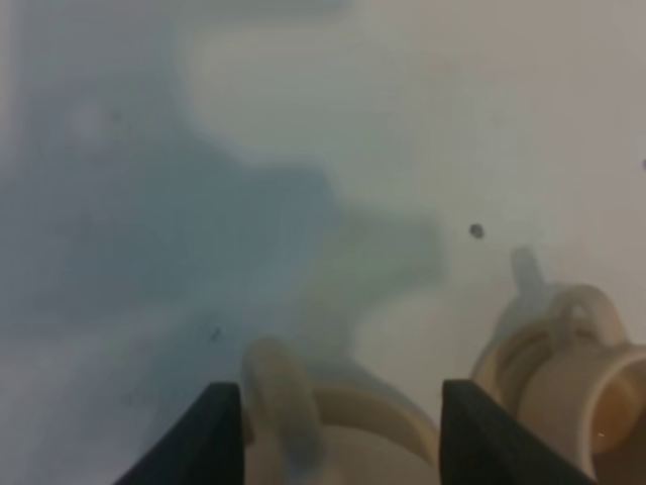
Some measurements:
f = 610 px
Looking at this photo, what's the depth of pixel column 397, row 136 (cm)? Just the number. 22.5
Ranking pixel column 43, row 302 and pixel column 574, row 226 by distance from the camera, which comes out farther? pixel column 574, row 226
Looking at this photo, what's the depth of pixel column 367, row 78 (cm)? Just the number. 22.6
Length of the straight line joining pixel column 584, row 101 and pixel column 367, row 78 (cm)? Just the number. 8.8
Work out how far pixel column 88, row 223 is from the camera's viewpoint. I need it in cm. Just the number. 20.0
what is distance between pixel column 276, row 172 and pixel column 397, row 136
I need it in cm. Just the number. 4.7
